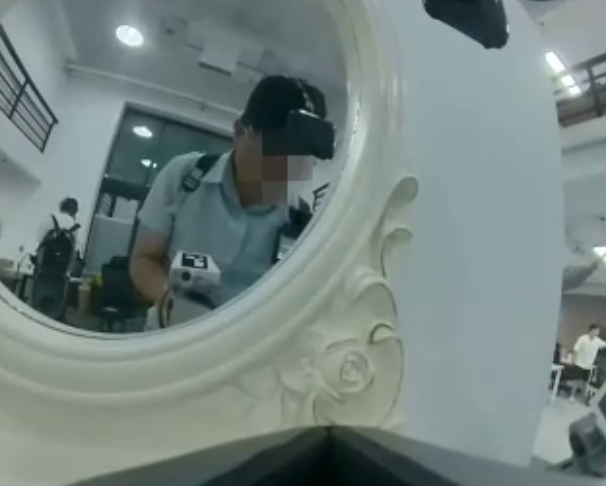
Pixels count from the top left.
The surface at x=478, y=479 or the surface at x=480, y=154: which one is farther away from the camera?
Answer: surface at x=480, y=154
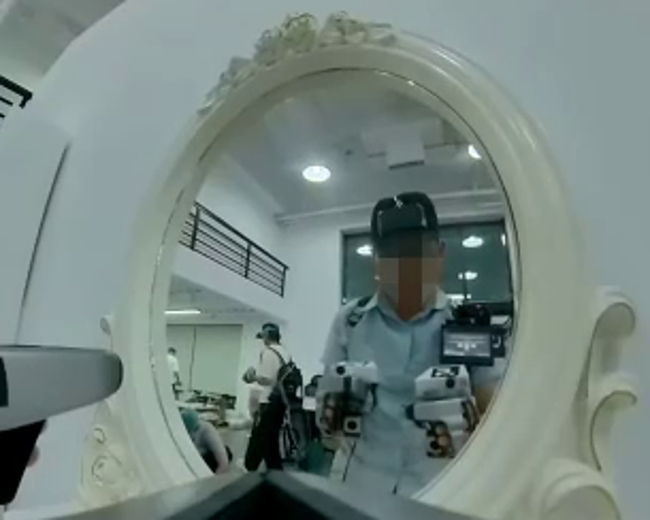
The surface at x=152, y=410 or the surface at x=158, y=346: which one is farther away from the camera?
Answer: surface at x=158, y=346
